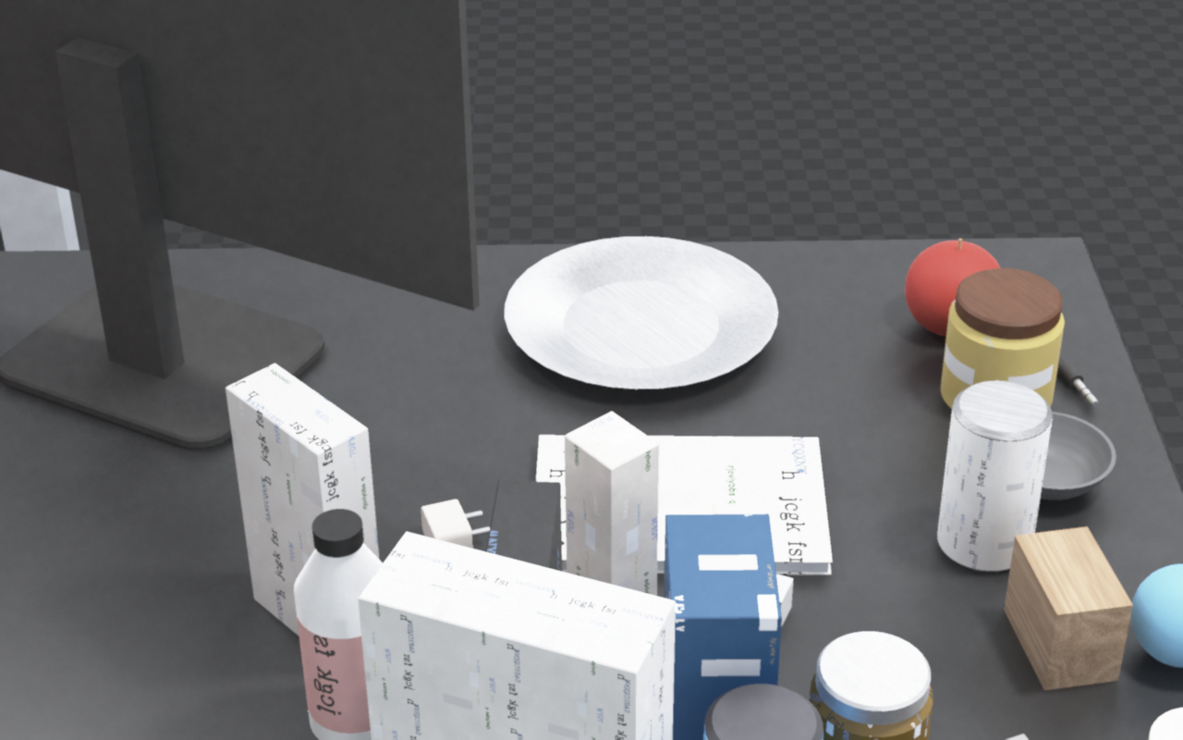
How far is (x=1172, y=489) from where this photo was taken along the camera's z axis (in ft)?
4.903

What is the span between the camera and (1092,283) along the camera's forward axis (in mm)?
1719

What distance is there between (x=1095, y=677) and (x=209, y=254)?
84.3cm

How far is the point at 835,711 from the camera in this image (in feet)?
3.875

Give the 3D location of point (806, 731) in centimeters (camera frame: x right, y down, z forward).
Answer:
(11.9, 19.9, 113.0)

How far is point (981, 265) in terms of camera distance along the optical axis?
1616 millimetres

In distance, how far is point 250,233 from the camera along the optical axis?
4.934ft

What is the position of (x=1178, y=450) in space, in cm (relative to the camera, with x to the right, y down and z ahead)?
(86.7, 11.8, 302.3)

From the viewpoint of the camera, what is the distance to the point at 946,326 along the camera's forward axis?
162.4 centimetres

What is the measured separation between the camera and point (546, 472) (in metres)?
1.497

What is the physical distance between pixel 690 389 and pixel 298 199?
1.136ft

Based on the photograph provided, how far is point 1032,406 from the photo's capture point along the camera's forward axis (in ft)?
4.507

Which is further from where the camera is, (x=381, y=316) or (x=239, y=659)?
(x=381, y=316)

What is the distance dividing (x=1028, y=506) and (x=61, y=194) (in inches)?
64.27

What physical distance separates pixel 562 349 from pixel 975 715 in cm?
48.1

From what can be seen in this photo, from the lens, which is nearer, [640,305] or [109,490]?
[109,490]

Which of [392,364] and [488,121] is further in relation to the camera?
[488,121]
